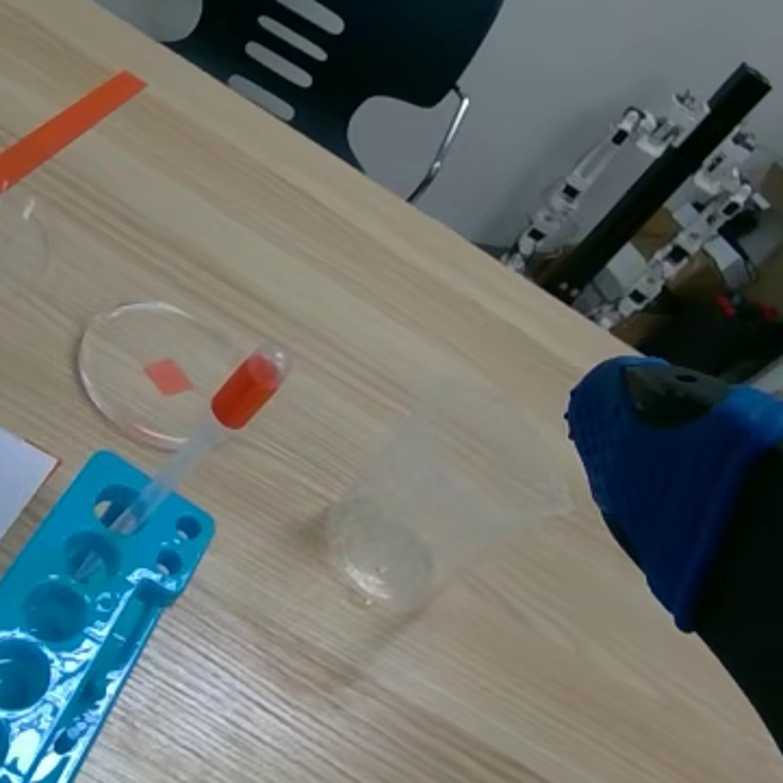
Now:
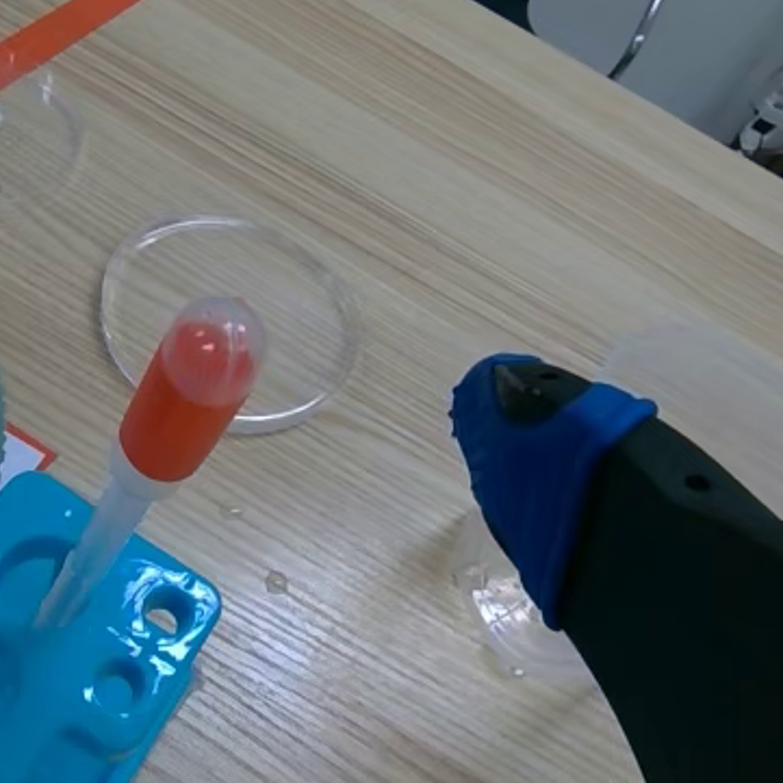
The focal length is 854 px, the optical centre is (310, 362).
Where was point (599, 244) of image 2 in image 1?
[410, 328]
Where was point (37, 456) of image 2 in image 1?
[53, 460]
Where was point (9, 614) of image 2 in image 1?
[105, 525]
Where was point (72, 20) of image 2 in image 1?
[32, 151]
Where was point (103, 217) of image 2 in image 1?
[72, 300]
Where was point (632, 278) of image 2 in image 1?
[433, 353]
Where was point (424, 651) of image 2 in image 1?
[307, 589]
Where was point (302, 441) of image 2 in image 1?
[221, 456]
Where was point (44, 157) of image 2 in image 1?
[26, 254]
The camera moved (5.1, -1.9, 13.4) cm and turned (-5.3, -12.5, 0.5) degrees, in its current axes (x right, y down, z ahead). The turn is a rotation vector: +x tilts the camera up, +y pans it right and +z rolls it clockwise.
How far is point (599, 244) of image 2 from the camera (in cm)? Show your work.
In image 1: (410, 328)
Lens distortion: small
With the camera's turn undone = (410, 328) rotated by (5.3, 12.5, -0.5) degrees = (608, 242)
Parallax in x = 608 - 599 = 9 px, too small to triangulate
Depth ≈ 39.2 cm
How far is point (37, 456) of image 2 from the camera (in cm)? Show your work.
In image 1: (53, 460)
Lens distortion: small
With the camera's turn undone = (53, 460) rotated by (5.3, 12.5, -0.5) degrees = (248, 379)
Parallax in x = 248 - 37 = 211 px
Pixels from centre = 248 - 310 = -62 px
Depth = (focal length × move right - pixels from centre × move ahead) / parallax = (854 × 5.1 - (-62) × 13.4) / 211 = (4355.4 - (-830.8)) / 211 = 5186.2 / 211 = 24.6 cm
